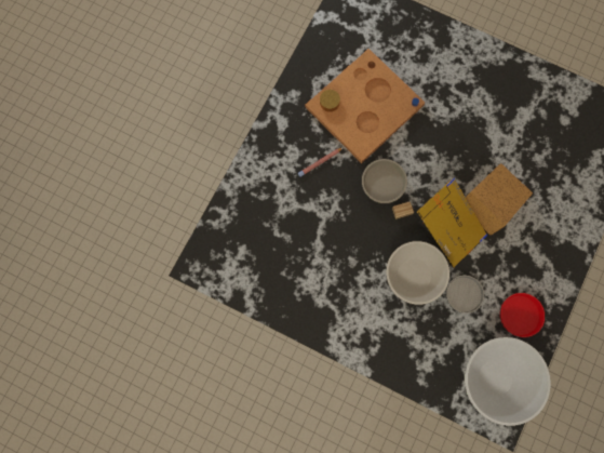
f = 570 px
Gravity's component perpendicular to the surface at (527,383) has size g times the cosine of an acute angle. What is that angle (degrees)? 57°
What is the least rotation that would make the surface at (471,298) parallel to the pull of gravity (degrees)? 90°
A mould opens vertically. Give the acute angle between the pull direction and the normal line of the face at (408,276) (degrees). 0°
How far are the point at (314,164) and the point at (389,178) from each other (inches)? 6.0 inches
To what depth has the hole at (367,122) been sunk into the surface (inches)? 0.4 inches
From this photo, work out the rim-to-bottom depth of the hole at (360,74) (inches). 0.3 inches
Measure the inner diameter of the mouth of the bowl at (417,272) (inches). 4.4 inches
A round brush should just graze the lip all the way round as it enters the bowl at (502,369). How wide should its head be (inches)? 5.6 inches
